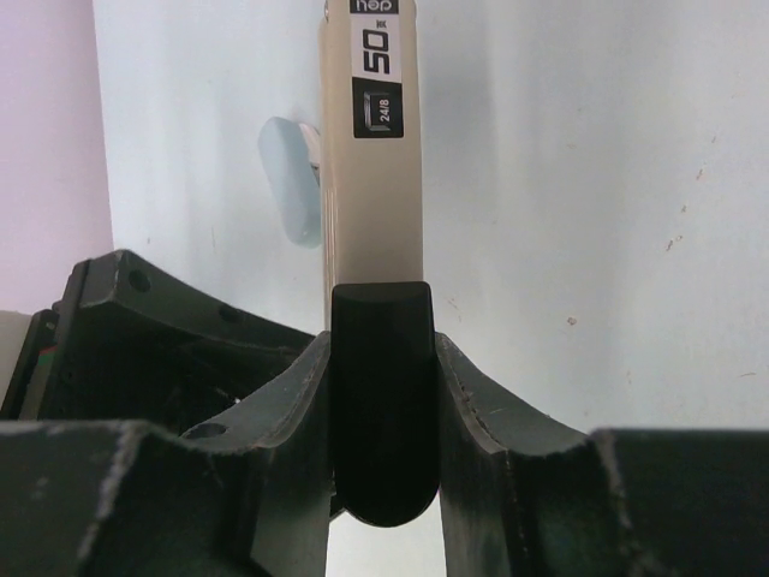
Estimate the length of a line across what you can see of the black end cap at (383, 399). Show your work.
Actual span ≈ 6.3 cm
Edges: (382, 284), (386, 527)
Span in pixels = √((386 - 382)² + (527 - 284)²) = 243 px
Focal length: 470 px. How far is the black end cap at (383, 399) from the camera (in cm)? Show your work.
Distance from the camera = focal length · actual span / span in pixels = 470 · 6.3 / 243 = 12.2 cm
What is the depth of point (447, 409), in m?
0.106
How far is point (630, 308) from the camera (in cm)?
21.9
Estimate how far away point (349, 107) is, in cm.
13.1
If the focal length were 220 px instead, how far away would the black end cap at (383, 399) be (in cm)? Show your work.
Distance from the camera = focal length · actual span / span in pixels = 220 · 6.3 / 243 = 5.7 cm
